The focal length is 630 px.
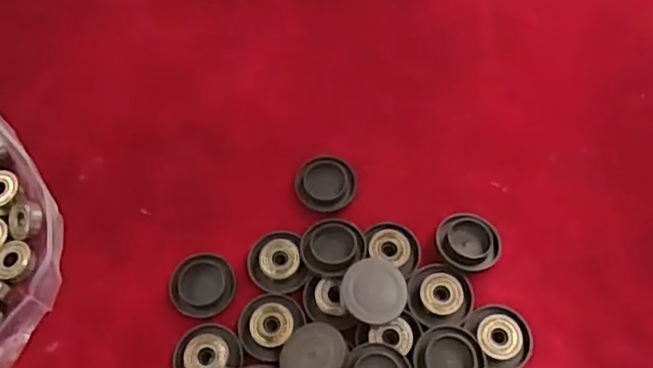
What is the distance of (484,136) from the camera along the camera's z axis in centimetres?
36.7

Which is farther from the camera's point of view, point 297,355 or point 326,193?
point 326,193

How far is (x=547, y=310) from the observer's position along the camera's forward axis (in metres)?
0.326

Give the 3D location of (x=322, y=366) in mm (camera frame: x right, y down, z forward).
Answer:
(-2, 85, 294)

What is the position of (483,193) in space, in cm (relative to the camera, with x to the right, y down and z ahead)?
(8.7, 0.6, 35.1)

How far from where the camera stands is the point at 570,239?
344mm

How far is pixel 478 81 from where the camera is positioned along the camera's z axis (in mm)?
382

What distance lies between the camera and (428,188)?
0.353 metres

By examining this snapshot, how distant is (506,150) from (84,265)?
0.786 ft

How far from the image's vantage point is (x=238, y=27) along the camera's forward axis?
1.334 ft

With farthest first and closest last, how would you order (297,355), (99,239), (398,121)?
1. (398,121)
2. (99,239)
3. (297,355)

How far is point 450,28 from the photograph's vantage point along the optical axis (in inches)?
15.69

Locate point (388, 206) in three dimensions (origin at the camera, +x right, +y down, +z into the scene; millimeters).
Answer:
(34, 12, 348)

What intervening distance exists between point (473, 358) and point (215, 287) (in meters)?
0.132

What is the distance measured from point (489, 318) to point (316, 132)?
14.3cm

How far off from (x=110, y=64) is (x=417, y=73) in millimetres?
190

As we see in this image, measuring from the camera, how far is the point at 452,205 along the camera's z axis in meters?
0.349

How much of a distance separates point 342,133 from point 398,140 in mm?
33

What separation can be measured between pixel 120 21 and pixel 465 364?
29.8 centimetres

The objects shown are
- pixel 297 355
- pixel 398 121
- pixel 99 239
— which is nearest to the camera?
pixel 297 355

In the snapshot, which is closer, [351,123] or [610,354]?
[610,354]

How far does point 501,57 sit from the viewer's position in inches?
15.36

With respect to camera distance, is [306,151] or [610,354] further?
[306,151]
